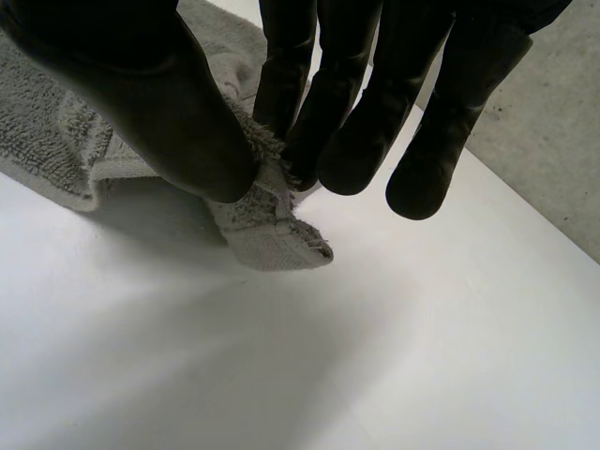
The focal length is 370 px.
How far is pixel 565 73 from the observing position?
0.518 metres

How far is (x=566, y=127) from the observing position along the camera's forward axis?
0.529m

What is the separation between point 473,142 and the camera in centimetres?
61.4

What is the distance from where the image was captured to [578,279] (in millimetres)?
423

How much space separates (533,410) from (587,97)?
0.465m

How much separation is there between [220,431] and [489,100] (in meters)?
0.614

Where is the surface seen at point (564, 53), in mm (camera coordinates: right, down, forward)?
(377, -237, 515)

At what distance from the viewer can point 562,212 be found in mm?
550

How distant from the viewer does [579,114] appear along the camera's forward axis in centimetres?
51.6

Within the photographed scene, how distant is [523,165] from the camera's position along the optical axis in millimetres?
574

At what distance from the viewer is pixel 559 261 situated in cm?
43.9

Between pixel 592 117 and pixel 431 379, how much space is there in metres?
0.488

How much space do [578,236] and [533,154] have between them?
5.46 inches

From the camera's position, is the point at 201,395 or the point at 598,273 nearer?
the point at 201,395

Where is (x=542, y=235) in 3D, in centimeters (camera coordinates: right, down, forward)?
(32.6, 1.8, 48.6)

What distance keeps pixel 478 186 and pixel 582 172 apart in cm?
15.2

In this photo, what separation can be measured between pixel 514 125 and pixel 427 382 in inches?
19.46

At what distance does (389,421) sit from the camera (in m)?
0.209

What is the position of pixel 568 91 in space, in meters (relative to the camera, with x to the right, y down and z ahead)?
(0.386, -0.185, 0.519)
